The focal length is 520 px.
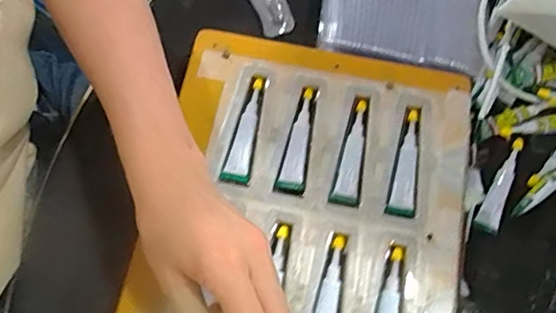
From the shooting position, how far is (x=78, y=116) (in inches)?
17.58

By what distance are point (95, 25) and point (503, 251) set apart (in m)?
0.344

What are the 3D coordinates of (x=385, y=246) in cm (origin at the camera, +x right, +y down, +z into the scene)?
(7.6, 6.4, 36.5)

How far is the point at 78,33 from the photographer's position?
0.342 metres

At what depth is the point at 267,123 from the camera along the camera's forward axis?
40.1 cm

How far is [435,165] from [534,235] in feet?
0.341

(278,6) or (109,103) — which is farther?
(278,6)

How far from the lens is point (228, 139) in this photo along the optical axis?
15.72 inches

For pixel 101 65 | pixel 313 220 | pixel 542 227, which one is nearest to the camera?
pixel 101 65

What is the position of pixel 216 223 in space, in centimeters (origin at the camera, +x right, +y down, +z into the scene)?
(-3.5, 3.8, 28.7)

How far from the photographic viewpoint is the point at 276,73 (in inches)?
16.30

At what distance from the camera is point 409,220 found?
37.5 centimetres

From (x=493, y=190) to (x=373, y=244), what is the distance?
12.1 cm

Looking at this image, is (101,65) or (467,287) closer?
(101,65)

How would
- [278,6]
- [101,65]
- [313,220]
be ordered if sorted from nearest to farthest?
[101,65] < [313,220] < [278,6]

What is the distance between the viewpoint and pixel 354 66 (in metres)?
0.416

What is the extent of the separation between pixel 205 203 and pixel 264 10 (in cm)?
24.1

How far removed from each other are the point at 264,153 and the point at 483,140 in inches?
7.32

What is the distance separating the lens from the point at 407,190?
38.7cm

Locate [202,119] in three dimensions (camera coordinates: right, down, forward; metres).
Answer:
(-0.060, -0.029, 0.407)

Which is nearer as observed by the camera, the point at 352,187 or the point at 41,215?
the point at 352,187

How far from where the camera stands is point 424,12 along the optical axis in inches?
17.74
